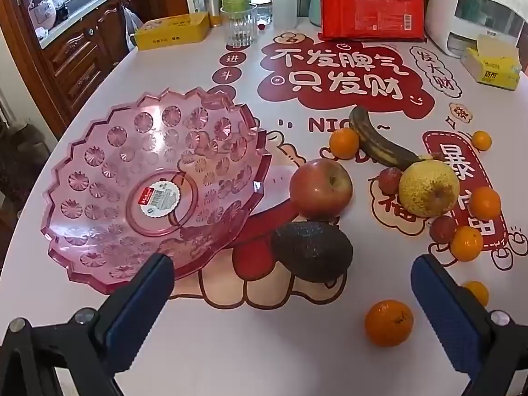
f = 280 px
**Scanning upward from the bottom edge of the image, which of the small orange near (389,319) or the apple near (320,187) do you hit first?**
the small orange

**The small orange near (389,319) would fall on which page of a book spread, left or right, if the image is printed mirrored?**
left

